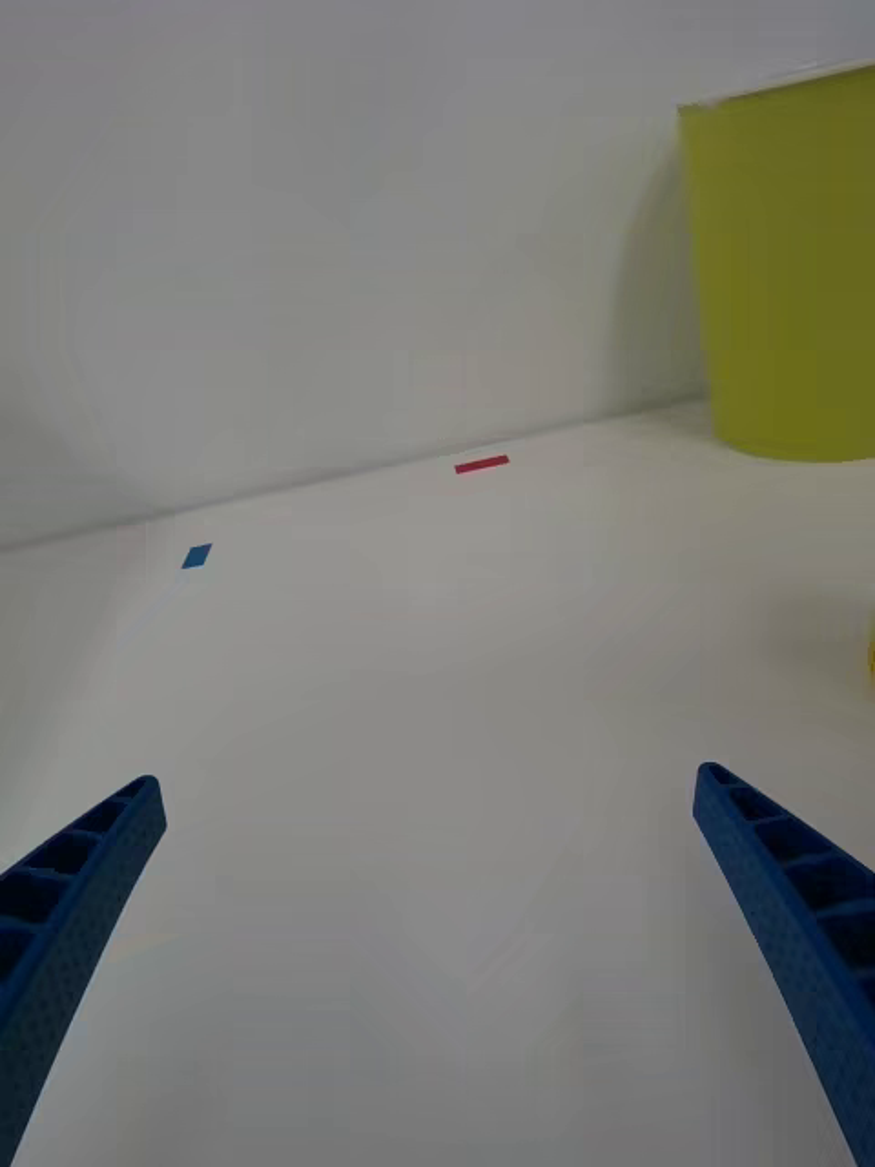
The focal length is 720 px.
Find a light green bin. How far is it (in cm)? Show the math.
Pixel: (790, 274)
Edges: (776, 88), (776, 458)
Apparent span = 458 − 88 = 370 px
True span ≈ 22.5 cm
Depth = focal length × true span / apparent span = 720 × 22.5 / 370 = 43.8 cm
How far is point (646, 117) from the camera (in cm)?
51.5
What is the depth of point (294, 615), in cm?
47.1
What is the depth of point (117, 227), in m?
0.524
